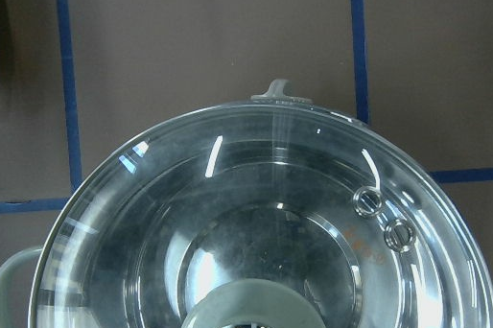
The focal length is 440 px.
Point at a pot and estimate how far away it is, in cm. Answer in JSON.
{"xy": [254, 220], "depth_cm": 31.0}
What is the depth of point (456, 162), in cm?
35.3
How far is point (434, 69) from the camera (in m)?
0.35
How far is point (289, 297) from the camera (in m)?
0.20
